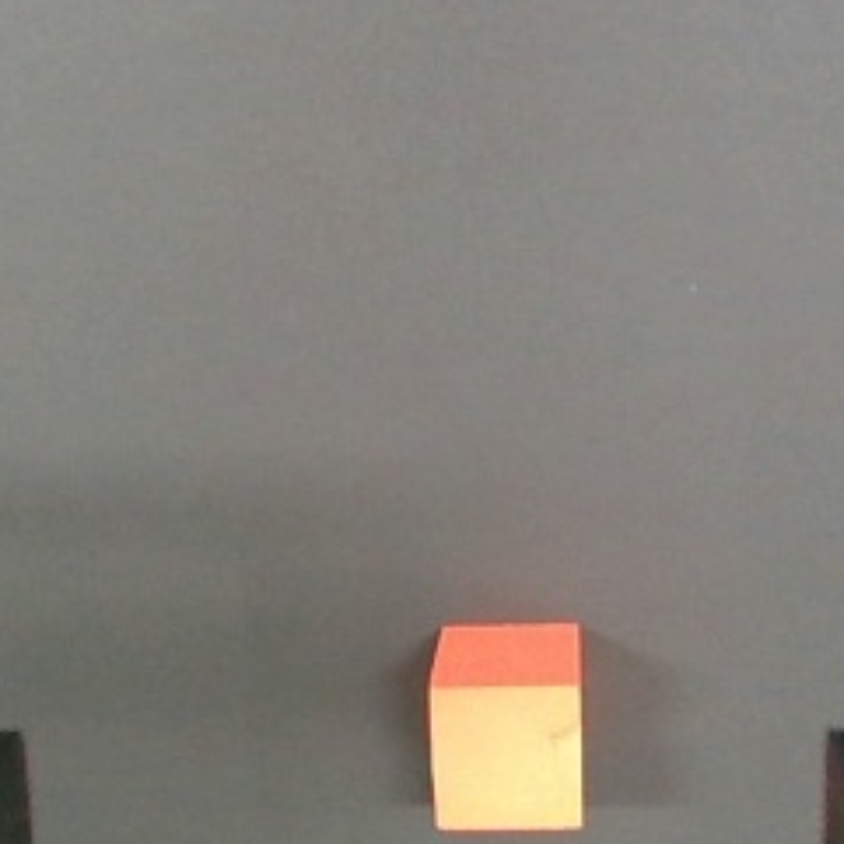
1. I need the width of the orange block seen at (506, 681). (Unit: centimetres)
About 5.9 cm.
